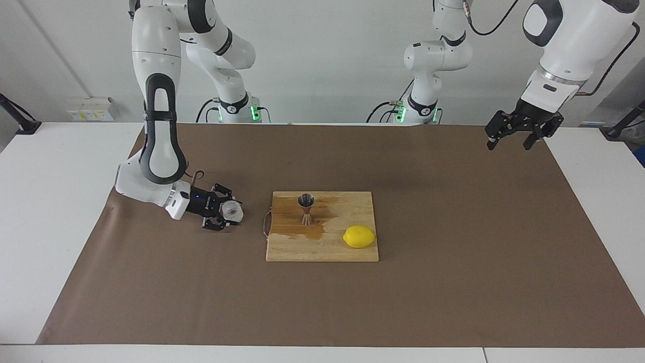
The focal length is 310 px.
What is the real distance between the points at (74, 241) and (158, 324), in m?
0.400
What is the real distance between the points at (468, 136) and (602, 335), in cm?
72.3
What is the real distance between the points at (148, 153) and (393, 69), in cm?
144.4
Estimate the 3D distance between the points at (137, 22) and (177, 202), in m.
0.438
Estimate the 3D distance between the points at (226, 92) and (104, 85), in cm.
109.4
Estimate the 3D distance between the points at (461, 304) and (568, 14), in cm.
69.6
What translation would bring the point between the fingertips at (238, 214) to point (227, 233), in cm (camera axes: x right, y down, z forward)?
-2.6, 5.7, -3.5
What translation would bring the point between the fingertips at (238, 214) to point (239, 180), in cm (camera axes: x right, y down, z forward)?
-2.0, -10.7, 8.0
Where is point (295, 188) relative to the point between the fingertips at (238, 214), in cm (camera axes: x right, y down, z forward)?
17.6, -8.0, 7.1
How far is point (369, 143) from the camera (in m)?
1.197
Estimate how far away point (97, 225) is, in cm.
96.7
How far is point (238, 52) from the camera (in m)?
1.086
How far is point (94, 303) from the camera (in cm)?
83.3
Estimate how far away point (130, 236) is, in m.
0.948
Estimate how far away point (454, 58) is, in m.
1.113
